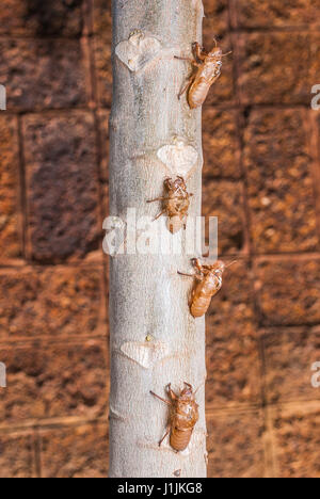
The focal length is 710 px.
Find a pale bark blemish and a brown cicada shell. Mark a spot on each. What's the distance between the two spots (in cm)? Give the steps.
Pale bark blemish: at (145, 352), depth ≈ 30.1 cm
Brown cicada shell: at (180, 417), depth ≈ 29.7 cm
Gap across the image ≈ 3.0 cm
Depth gap = 30.1 - 29.7 = 0.4 cm
Distance = sqrt(gap across the image^2 + depth gap^2) = sqrt(3.0^2 + 0.4^2) = 3.0 cm
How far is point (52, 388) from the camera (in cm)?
45.1
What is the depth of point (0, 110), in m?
0.441
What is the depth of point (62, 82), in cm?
44.7
